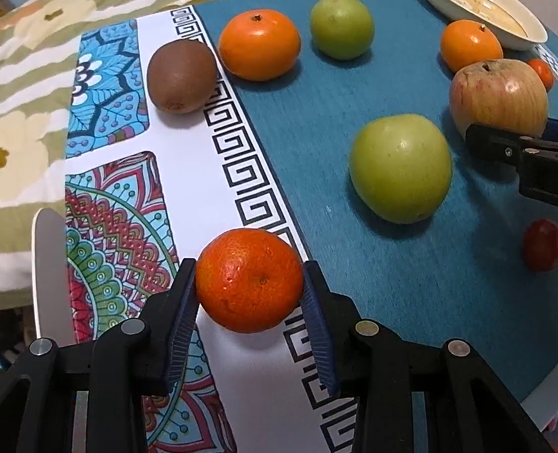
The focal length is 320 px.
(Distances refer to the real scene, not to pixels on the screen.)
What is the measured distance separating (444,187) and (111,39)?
31.1 centimetres

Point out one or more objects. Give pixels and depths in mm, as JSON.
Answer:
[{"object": "small tangerine", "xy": [249, 279], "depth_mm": 97}]

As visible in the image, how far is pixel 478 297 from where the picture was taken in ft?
0.487

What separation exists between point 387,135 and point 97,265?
163 millimetres

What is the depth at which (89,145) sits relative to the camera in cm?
18.2

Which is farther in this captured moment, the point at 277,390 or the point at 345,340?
the point at 277,390

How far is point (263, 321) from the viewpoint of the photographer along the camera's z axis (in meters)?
0.098

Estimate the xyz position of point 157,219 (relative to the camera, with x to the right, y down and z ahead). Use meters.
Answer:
(-0.066, -0.003, 0.164)

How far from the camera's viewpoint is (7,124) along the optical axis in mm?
439

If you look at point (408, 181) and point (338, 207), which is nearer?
point (408, 181)

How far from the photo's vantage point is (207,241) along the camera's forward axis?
0.525 ft

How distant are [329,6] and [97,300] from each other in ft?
0.803

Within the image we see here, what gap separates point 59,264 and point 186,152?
100 mm

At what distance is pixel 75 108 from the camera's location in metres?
0.196

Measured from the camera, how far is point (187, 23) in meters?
0.244

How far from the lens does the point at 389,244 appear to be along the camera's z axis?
0.162 meters

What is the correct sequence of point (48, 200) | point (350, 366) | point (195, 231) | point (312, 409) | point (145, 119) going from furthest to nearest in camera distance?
point (48, 200) → point (145, 119) → point (195, 231) → point (312, 409) → point (350, 366)

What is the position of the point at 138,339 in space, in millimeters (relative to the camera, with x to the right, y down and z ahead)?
(-34, 29, 70)
